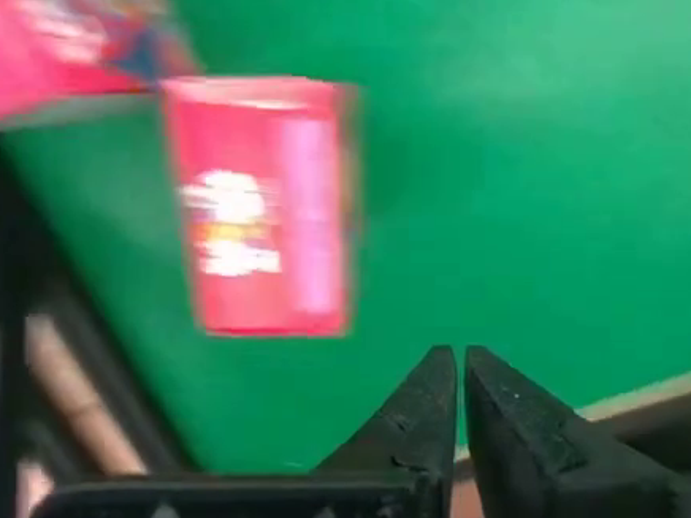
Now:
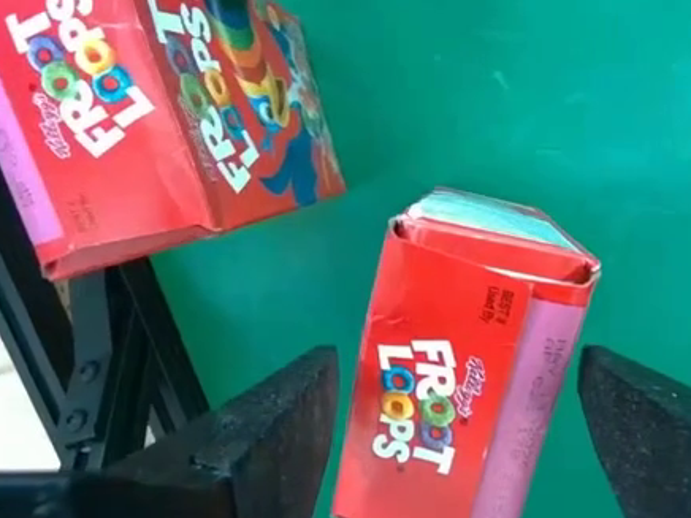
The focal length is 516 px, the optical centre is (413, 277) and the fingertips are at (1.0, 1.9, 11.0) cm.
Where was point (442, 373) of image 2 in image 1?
[251, 199]
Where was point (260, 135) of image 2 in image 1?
[102, 23]
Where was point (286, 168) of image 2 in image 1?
[135, 55]
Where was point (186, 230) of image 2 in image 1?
[39, 98]
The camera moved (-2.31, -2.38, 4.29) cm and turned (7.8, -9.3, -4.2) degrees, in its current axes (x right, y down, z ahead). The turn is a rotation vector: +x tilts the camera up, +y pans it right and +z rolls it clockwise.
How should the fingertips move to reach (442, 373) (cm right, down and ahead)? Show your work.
In image 1: (251, 199)
Lens distortion: small
Corrected for the turn = (251, 199) rotated by (-7.8, 9.3, 4.2) degrees = (344, 263)
Parallax in y = 263 - 373 = -110 px
Pixels from centre = 263 - 277 = -14 px
Depth = (focal length × move down - pixels from centre × move ahead) / parallax = (516 × (-2.38) - (-14) × 4.29) / (-110) = (-1228.08 - (-60.06)) / (-110) = -1168.02 / (-110) = 10.6 cm
Right of the camera = (x - centre x) × depth / focal length = (442 - 413) × 10.6 / 516 = 0.6 cm
Down from the camera = (y - centre y) × depth / focal length = (373 - 277) × 10.6 / 516 = 2.0 cm
From the fingertips = (right, down, depth) - fingertips = (0.6, 2.0, 10.6) - (1.0, 1.9, 11.0) = (-0.4, 0.1, -0.4) cm
Would the fingertips close on that exact spot? yes
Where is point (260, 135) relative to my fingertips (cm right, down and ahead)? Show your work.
In image 1: (102, 23)
Lens distortion: small, but the point shifts too little to triangulate reliably
Depth ≈ 14.3 cm
Right of the camera = (x - centre x) × depth / focal length = (260 - 413) × 14.3 / 516 = -4.2 cm
Down from the camera = (y - centre y) × depth / focal length = (135 - 277) × 14.3 / 516 = -3.9 cm
From the fingertips = (right, down, depth) - fingertips = (-4.2, -3.9, 14.3) - (1.0, 1.9, 11.0) = (-5.2, -5.8, 3.3) cm
Would the fingertips close on that exact spot? no
